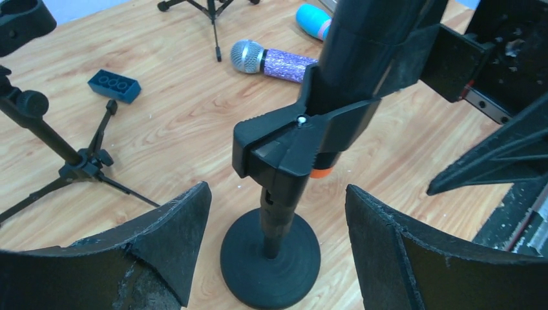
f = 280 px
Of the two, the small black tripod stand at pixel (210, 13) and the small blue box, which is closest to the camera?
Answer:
The small blue box
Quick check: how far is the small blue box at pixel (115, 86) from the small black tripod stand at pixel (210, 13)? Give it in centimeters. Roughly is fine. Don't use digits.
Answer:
Twenty-one centimetres
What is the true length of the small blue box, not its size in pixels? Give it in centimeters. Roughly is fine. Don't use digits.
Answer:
Seven centimetres
